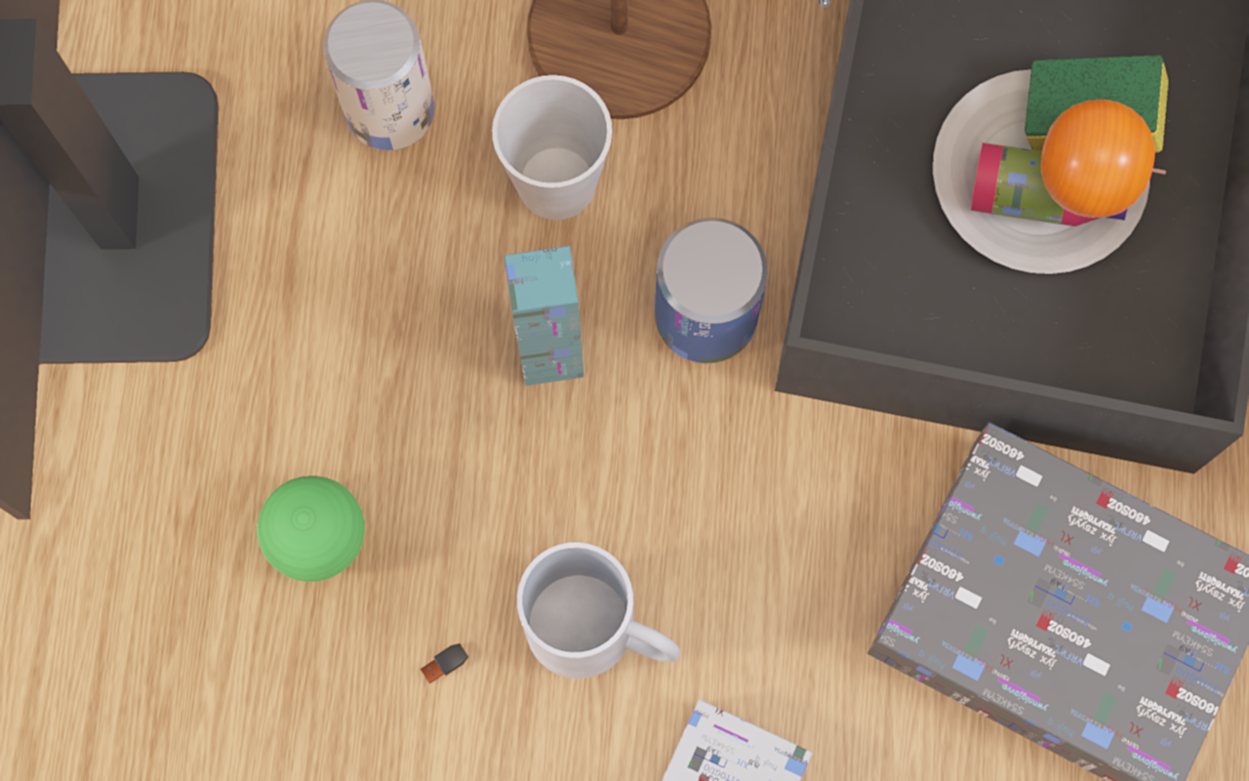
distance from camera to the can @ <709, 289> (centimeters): 137
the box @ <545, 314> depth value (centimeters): 131
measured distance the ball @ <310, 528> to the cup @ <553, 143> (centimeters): 34
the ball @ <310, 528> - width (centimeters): 7
